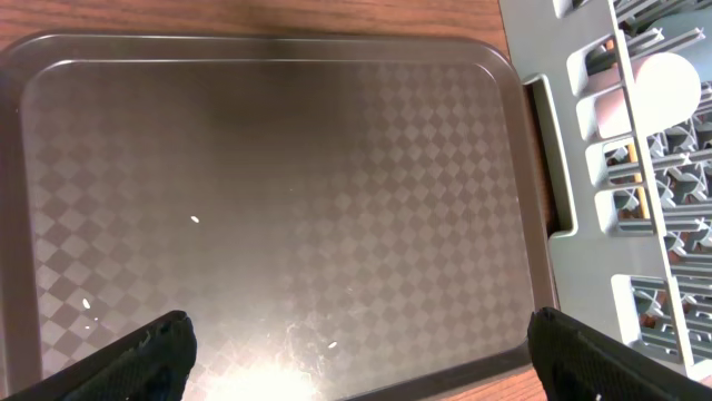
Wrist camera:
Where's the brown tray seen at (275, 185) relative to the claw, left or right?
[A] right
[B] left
B
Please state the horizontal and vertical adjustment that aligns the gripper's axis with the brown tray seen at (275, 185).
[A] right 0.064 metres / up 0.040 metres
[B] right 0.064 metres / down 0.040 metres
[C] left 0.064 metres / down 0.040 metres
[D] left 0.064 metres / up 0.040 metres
C
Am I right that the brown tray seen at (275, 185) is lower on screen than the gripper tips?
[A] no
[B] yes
A
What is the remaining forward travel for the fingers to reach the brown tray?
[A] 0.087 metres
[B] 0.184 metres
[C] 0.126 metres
B
